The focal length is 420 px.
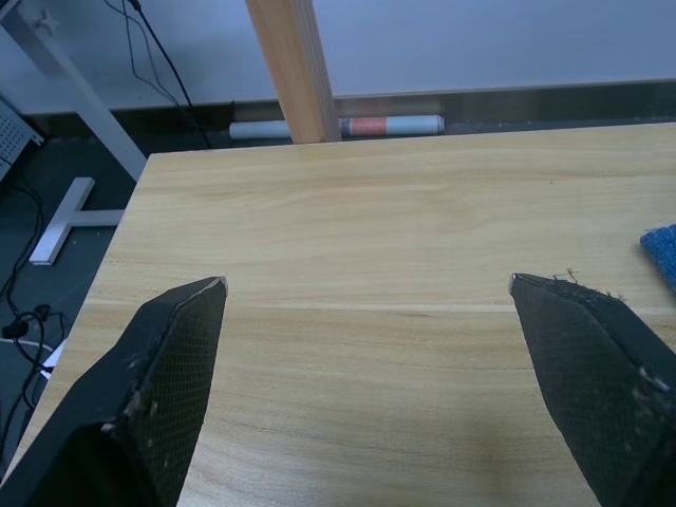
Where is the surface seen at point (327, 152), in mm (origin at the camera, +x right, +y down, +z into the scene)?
(-3, -59, 239)

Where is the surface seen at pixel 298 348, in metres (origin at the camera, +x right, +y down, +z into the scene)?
(-0.015, 0.039, 0.177)

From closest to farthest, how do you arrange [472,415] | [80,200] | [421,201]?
[472,415] < [421,201] < [80,200]

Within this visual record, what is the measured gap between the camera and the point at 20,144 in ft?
4.398

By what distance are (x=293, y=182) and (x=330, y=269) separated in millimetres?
64

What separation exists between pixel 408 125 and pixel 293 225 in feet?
3.054

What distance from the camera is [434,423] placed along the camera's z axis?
5.94 inches

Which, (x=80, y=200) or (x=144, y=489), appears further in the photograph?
(x=80, y=200)

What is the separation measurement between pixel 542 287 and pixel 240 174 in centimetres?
19.2

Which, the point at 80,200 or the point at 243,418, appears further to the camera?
the point at 80,200

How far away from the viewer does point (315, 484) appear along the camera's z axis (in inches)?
5.83

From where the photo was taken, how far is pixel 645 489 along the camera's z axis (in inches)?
2.38

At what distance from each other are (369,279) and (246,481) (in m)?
0.095

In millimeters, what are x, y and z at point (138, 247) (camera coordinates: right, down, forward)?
(-108, -4, 230)

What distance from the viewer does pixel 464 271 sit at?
18.2cm

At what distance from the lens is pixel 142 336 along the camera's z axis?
68 millimetres

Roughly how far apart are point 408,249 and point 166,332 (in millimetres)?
141

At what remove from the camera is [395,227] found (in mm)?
203

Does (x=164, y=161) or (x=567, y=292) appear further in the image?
(x=164, y=161)

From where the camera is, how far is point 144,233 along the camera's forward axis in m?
0.235

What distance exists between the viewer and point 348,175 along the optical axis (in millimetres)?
227

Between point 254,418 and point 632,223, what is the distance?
0.592ft

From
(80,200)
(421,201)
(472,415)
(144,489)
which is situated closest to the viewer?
(144,489)
